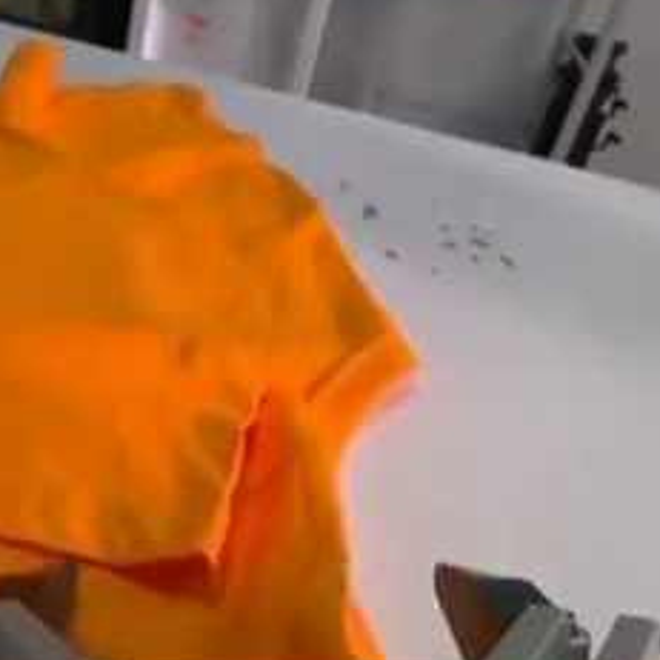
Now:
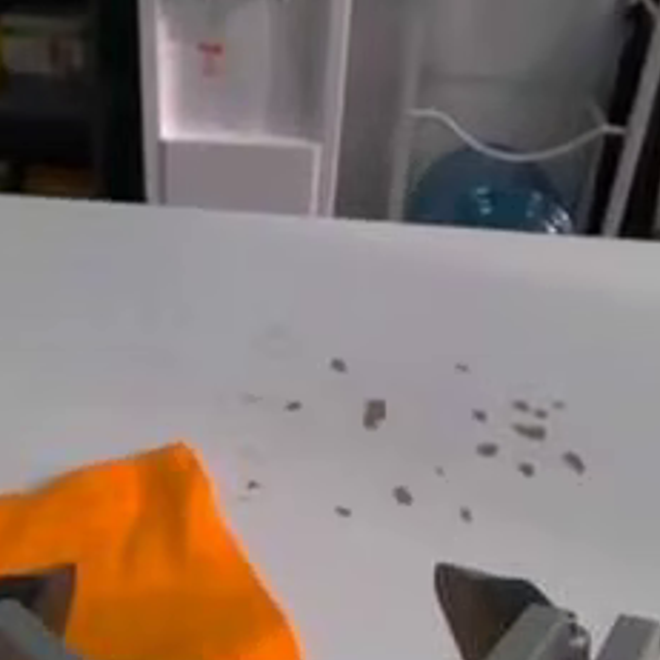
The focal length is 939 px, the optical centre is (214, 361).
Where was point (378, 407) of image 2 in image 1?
[370, 210]
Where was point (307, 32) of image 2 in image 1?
[285, 23]
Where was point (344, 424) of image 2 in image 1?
[346, 214]
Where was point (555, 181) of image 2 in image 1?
hidden
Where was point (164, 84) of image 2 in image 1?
[147, 45]
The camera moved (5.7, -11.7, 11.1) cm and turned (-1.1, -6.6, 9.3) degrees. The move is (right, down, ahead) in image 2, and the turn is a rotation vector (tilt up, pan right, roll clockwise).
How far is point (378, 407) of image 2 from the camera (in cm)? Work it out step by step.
In image 1: (370, 210)
Lens distortion: small
With the camera's turn undone = (370, 210) rotated by (1.1, 6.6, -9.3) degrees = (455, 155)
Shift in y = 155 − 407 = -252 px
Pixels from centre = 155 − 361 = -206 px
Depth = (focal length × move down − pixels from centre × move ahead) / shift = (939 × (-11.7) − (-206) × 11.1) / (-252) = (-10986.3 − (-2286.6)) / (-252) = -8699.7 / (-252) = 34.5 cm
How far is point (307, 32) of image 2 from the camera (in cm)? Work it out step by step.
In image 1: (285, 23)
Lens distortion: small
With the camera's turn undone = (285, 23) rotated by (1.1, 6.6, -9.3) degrees = (337, -18)
Shift in y = -18 − 32 = -50 px
Pixels from centre = -18 − 361 = -379 px
Depth = (focal length × move down − pixels from centre × move ahead) / shift = (939 × (-11.7) − (-379) × 11.1) / (-50) = (-10986.3 − (-4206.9)) / (-50) = -6779.4 / (-50) = 135.6 cm
